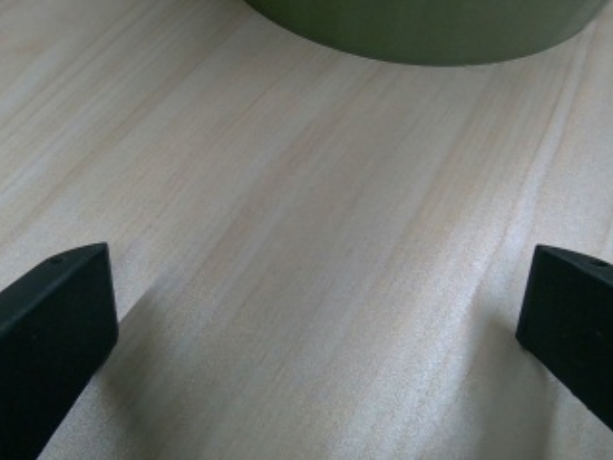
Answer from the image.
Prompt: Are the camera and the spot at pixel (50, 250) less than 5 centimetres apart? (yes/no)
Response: no

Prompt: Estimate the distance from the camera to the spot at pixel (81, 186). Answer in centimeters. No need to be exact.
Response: 11 centimetres

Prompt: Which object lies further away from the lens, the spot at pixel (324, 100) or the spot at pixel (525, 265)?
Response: the spot at pixel (324, 100)

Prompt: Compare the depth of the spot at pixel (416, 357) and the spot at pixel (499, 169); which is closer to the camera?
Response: the spot at pixel (416, 357)

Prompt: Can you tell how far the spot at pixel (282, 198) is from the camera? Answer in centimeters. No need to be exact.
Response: 11 centimetres

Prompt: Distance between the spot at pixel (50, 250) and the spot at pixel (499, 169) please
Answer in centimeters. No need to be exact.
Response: 12 centimetres

